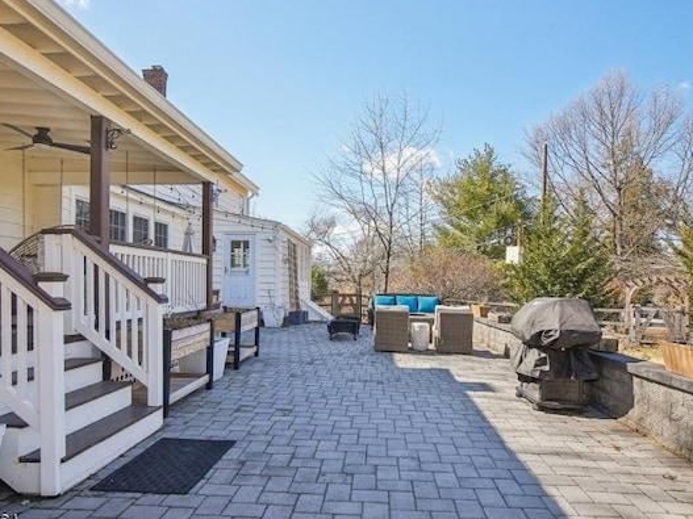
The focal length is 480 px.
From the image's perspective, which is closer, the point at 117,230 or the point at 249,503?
the point at 249,503

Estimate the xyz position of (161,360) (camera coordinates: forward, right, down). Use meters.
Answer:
(4.08, -1.55, 0.85)

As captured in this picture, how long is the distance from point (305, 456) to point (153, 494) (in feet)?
3.46

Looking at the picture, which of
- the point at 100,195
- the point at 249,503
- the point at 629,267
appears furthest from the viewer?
the point at 629,267

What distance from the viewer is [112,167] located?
7013 millimetres

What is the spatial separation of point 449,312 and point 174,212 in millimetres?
6347

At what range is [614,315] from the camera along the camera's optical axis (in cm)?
1062

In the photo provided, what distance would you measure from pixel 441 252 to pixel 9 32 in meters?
12.2

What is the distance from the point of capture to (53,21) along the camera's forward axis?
3.18 metres

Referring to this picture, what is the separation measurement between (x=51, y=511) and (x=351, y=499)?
161 cm

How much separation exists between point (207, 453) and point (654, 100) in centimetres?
2114

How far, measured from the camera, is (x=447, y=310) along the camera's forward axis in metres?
8.63

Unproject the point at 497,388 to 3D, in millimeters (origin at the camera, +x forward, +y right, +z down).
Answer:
(5773, 1860, 1579)

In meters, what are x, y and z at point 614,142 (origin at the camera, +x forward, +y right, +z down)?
(18.42, 10.72, -4.67)

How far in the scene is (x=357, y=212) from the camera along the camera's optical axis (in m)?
17.3

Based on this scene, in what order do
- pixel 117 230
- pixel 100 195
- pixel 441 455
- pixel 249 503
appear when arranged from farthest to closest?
pixel 117 230 > pixel 100 195 > pixel 441 455 > pixel 249 503

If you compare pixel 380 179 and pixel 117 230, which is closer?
pixel 117 230

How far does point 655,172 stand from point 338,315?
14233 mm

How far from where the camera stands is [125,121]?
4.81 m

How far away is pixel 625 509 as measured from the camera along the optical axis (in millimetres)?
2643

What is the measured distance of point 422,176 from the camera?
17682mm

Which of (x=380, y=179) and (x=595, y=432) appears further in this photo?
(x=380, y=179)

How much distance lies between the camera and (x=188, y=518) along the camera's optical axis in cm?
257
